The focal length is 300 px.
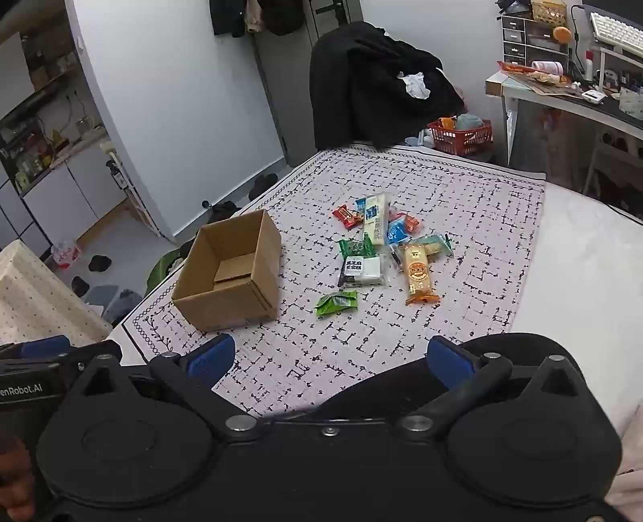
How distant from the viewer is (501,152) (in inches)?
28.95

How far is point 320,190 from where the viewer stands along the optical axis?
722mm

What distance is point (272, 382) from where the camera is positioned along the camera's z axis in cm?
38.8

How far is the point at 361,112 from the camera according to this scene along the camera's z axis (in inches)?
29.64

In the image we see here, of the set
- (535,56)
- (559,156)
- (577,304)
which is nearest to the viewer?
(577,304)

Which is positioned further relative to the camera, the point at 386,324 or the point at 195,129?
the point at 195,129

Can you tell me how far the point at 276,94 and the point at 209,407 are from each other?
6.122 feet

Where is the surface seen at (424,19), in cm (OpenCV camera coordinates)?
(35.5, -92.3, 80.6)

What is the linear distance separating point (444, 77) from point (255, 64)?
3.912 ft

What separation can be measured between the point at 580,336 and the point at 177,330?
27.11 inches

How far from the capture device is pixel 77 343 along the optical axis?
59.9 cm

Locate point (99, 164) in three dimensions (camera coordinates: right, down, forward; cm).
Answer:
(-190.3, -83.2, 182.7)

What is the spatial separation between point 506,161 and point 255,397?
0.876 m

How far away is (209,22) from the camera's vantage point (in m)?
1.109

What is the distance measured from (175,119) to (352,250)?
1322 mm

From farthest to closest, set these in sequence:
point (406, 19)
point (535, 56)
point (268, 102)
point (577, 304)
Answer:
1. point (268, 102)
2. point (406, 19)
3. point (535, 56)
4. point (577, 304)

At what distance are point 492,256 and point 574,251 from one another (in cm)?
18.1

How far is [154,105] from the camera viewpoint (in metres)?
1.130

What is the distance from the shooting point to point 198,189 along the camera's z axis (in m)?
1.515

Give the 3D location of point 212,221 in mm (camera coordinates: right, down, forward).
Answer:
(-616, -229, 1486)

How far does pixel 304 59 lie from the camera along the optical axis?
4.177ft

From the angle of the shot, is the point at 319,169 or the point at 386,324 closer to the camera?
the point at 386,324

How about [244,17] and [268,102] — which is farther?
[268,102]
